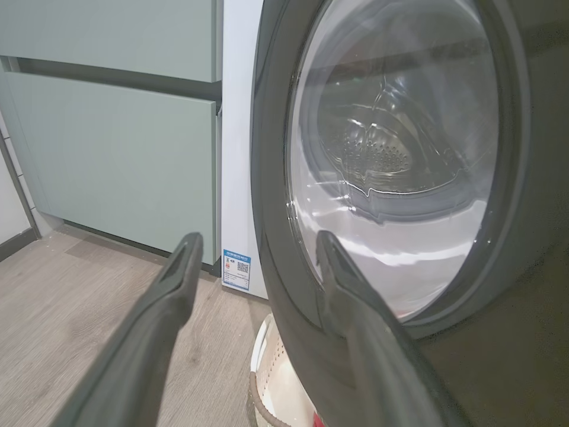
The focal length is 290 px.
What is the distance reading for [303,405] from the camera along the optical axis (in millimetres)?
543

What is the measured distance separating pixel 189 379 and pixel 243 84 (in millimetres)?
557

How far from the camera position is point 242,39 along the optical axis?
417 mm

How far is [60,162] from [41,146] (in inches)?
2.23

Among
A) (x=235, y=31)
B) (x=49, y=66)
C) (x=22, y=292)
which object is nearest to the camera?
(x=235, y=31)

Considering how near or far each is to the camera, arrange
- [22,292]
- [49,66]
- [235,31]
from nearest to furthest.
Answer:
1. [235,31]
2. [49,66]
3. [22,292]

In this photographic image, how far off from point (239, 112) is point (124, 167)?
0.32 meters

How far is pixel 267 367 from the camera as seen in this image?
54.2 centimetres

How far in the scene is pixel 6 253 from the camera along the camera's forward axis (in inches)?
29.99

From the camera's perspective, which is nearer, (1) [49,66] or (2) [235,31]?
(2) [235,31]

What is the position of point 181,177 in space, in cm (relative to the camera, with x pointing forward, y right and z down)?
(58.9, -21.1, -7.4)

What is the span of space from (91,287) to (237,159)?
1.804ft

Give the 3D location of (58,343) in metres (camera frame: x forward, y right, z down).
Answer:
(0.598, -0.487, 0.282)

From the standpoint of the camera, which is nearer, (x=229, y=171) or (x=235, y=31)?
(x=235, y=31)

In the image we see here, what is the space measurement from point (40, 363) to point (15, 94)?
1.910ft

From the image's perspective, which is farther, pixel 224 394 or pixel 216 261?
pixel 216 261

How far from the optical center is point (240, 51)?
0.43 meters

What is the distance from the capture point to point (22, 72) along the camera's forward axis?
570 mm

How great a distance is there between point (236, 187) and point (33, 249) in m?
0.71

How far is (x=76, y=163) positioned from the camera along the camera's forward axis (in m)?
0.65

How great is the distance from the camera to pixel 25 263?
76.2 centimetres

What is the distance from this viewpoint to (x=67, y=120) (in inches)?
23.19

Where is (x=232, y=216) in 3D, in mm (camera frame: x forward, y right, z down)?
(607, -109, 6)
